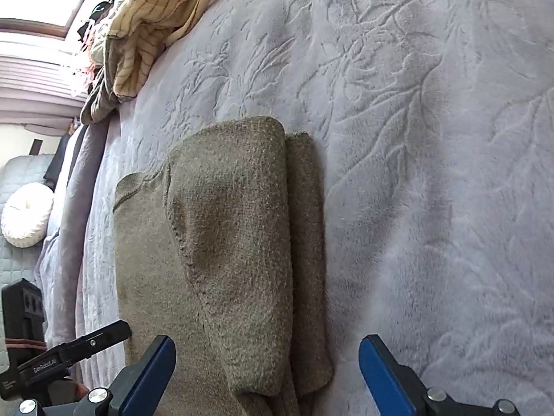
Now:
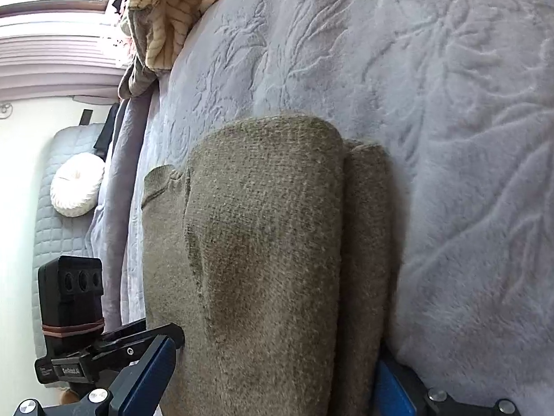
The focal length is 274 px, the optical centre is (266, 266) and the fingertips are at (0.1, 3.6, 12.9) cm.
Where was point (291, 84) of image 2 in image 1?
[248, 103]
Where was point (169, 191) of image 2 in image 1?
[142, 191]
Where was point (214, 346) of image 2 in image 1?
[195, 286]
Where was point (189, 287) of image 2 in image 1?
[168, 254]
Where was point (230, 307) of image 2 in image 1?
[211, 245]
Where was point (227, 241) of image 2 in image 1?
[210, 195]
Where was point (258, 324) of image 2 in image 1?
[234, 249]
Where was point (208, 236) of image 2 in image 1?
[194, 196]
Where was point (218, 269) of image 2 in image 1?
[203, 216]
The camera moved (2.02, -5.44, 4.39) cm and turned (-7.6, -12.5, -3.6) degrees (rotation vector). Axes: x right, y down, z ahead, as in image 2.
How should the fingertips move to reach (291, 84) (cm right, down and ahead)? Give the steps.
Match in image 1: (248, 103)
Lens distortion: too large to triangulate
Estimated depth ≈ 12.8 cm
Right of the camera ≈ 1.4 cm
Down from the camera ≈ -10.1 cm
Offset = (right, down, depth) − fingertips = (1.4, -10.1, 12.8) − (0.1, 3.6, 12.9) = (1.3, -13.7, -0.1) cm
Between the fingers? no
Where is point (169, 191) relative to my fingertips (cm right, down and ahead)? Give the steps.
Match in image 1: (142, 191)
Lens distortion: too large to triangulate
Estimated depth ≈ 22.3 cm
Right of the camera ≈ -8.5 cm
Down from the camera ≈ -6.5 cm
Offset = (right, down, depth) − fingertips = (-8.5, -6.5, 22.3) − (0.1, 3.6, 12.9) = (-8.6, -10.1, 9.4) cm
Between the fingers? no
